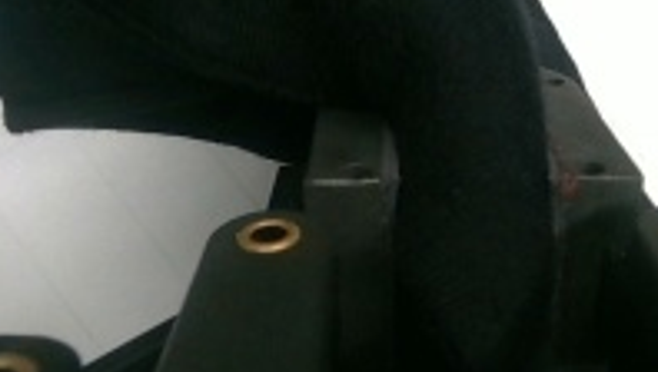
Out of the fabric at pixel (433, 71) and the point at (596, 24), the one further from the camera is the point at (596, 24).
Of the point at (423, 97) and the point at (613, 121), the one with the larger depth is the point at (613, 121).
The distance between the camera and the point at (337, 58) comes out to 9.8cm.
In camera coordinates, the point at (609, 141) has a depth of 8.9cm.
From where the picture was taken, the point at (78, 290) is about 21.8cm away.
